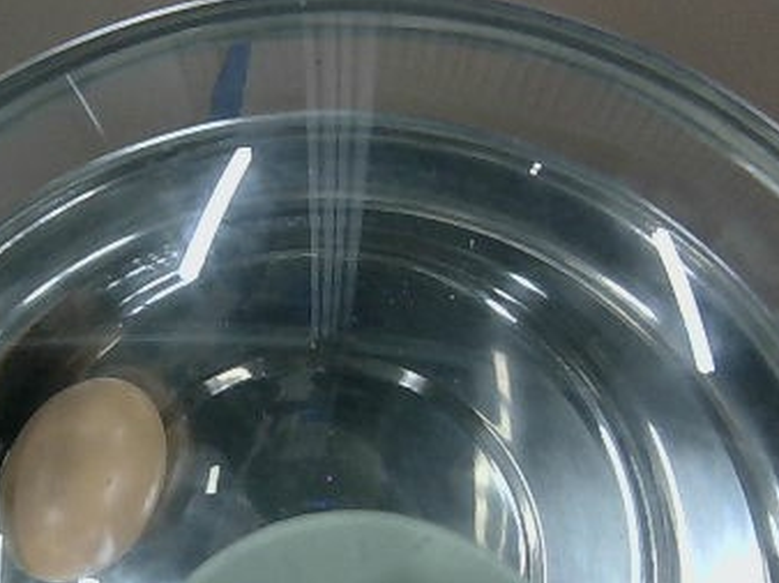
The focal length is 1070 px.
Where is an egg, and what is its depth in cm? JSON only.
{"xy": [81, 473], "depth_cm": 25.7}
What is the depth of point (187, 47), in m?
0.19
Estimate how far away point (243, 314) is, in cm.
25.4
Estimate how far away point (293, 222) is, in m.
0.23
